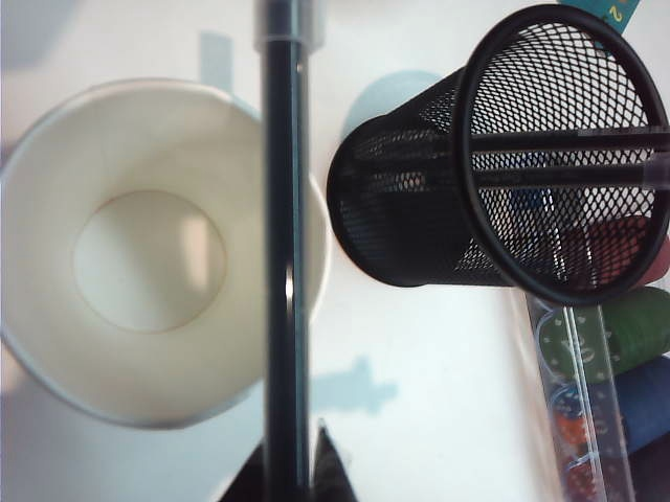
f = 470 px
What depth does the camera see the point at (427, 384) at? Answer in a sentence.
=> In this image, the depth of the point at (427, 384) is roughly 9.1 in.
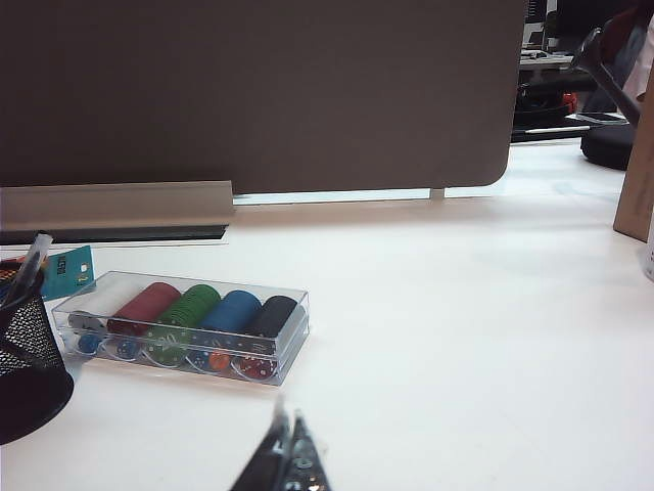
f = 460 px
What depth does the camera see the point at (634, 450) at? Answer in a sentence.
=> In this image, the depth of the point at (634, 450) is roughly 11.5 in.
